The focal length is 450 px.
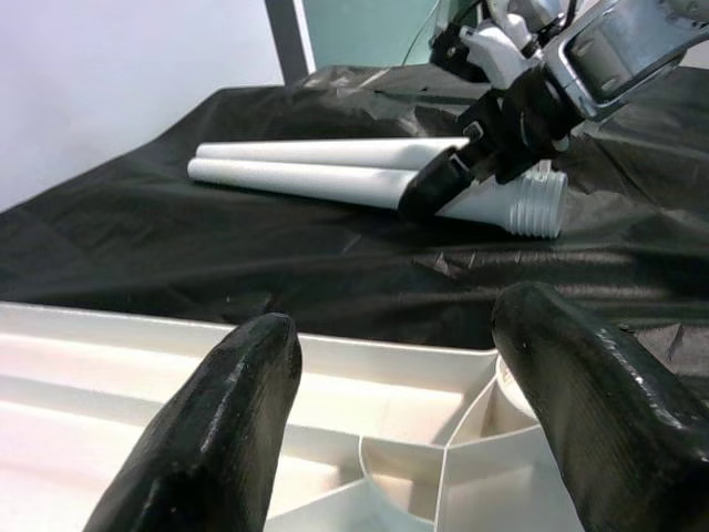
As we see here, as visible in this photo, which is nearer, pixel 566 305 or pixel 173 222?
pixel 566 305

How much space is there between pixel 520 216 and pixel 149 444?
30.7 centimetres

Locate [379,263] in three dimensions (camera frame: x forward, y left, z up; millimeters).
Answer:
(336, -15, 1)

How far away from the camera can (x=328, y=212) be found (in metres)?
0.413

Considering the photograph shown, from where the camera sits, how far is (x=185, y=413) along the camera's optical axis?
64mm

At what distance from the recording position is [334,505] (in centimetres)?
19.2

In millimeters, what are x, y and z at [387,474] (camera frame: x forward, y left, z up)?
(212, -13, -99)

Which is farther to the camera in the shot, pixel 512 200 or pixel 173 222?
pixel 173 222

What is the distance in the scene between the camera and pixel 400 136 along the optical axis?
490mm

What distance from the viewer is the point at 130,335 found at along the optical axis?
0.931 ft

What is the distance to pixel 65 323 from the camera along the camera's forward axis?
0.962 feet

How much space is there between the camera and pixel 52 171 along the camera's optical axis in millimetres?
539

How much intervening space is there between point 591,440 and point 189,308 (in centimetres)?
30.1

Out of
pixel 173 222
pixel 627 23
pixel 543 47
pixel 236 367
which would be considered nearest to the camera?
pixel 236 367

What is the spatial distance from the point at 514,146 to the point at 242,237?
232 millimetres

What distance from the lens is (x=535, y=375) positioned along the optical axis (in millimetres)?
86

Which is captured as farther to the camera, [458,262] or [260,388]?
[458,262]

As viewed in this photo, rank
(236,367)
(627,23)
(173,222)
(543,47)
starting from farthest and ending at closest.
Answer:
(173,222) → (543,47) → (627,23) → (236,367)

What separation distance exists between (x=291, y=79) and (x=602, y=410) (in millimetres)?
885

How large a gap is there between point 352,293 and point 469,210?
11.0 centimetres

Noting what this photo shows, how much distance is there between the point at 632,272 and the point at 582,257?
32 mm

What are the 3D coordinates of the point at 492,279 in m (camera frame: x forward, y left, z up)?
(0.307, -0.091, -0.010)

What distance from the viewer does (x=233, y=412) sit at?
65mm
